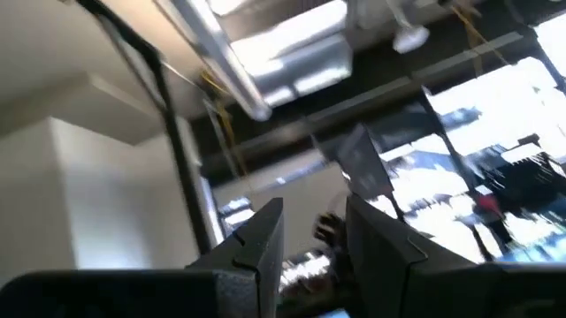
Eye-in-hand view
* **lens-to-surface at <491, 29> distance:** 3.27 meters
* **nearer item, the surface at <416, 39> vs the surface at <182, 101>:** the surface at <416, 39>
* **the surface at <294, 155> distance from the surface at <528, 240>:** 2.60 meters
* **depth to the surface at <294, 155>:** 3.87 meters
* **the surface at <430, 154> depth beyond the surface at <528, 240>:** 0.75 meters
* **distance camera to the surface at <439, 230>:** 3.20 meters
